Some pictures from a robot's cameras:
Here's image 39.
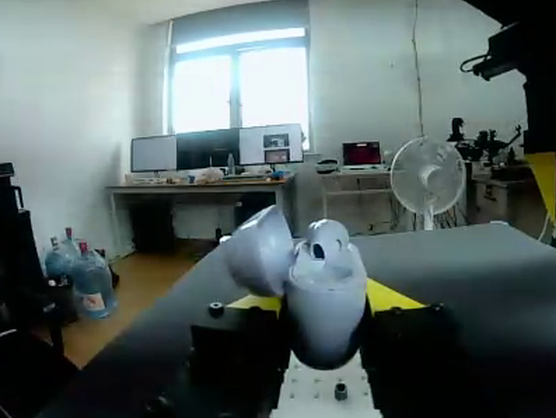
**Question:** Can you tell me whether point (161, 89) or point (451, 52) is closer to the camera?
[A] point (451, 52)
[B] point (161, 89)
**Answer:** [A] point (451, 52)

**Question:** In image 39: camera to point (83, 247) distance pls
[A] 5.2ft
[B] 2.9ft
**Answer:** [A] 5.2ft

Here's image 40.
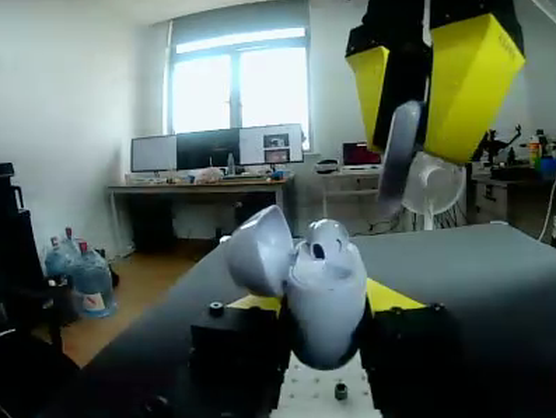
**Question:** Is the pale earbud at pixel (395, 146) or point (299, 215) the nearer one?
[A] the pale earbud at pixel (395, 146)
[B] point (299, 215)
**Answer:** [A] the pale earbud at pixel (395, 146)

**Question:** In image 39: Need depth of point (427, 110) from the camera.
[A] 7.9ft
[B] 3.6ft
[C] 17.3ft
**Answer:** [A] 7.9ft

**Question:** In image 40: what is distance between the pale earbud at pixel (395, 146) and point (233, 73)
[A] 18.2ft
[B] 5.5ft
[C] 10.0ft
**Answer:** [C] 10.0ft

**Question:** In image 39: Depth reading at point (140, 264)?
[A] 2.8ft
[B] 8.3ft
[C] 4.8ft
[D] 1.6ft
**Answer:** [B] 8.3ft

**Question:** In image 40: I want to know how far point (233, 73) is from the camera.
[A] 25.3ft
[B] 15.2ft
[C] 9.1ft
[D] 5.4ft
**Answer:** [C] 9.1ft

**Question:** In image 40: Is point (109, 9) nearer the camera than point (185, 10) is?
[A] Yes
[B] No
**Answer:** [A] Yes

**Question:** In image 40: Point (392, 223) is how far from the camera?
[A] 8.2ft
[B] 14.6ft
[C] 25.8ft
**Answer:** [A] 8.2ft

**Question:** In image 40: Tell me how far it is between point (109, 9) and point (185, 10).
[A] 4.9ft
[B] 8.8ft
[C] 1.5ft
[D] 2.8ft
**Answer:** [D] 2.8ft

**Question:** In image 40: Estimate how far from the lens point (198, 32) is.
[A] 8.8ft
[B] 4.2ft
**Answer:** [A] 8.8ft

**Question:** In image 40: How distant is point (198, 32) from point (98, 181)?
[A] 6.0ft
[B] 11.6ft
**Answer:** [A] 6.0ft

